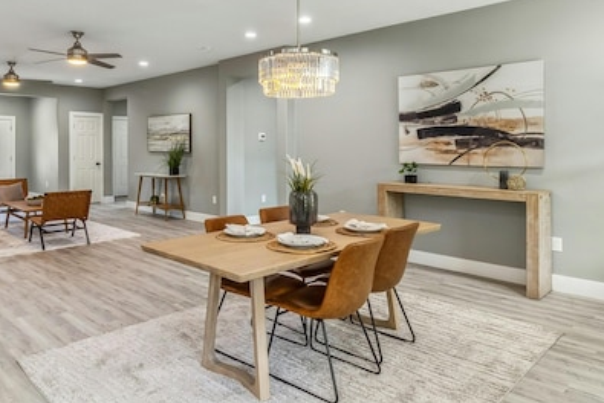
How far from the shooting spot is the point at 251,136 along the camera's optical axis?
746 cm

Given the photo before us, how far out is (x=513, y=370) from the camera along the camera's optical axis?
8.95 feet

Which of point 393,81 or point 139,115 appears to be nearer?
point 393,81

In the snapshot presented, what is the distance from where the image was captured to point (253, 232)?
282 centimetres

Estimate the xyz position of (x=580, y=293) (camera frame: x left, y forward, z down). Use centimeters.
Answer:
(-235, 404, 77)

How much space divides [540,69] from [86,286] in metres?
4.55

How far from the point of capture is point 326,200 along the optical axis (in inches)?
224

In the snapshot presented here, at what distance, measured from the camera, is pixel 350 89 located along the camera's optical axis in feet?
17.6

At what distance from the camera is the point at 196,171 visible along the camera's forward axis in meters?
7.82

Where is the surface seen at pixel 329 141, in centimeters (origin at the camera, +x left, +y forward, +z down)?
(-33, 564, -76)

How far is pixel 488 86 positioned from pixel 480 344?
2.45m

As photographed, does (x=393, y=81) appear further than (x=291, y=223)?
Yes

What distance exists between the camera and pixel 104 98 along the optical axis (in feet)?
32.4

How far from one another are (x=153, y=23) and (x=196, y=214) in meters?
3.76

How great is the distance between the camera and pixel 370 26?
4992mm

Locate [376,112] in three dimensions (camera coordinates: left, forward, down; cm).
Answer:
(-84, 518, -103)

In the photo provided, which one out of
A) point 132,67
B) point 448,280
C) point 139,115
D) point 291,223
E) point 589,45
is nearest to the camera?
point 291,223

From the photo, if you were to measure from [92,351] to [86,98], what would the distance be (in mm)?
8215

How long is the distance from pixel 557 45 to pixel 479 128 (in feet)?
3.09

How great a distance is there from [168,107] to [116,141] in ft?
9.97

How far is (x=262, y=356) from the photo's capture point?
238 centimetres

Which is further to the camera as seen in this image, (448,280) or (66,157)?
(66,157)

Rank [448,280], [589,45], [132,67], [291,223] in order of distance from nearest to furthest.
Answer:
1. [291,223]
2. [589,45]
3. [448,280]
4. [132,67]
